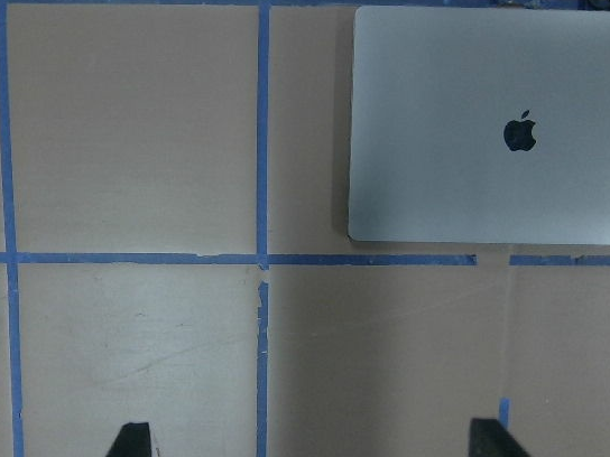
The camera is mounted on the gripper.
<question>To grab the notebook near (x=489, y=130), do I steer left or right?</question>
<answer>right</answer>
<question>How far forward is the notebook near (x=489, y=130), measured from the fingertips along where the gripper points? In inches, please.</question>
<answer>13.0 in</answer>
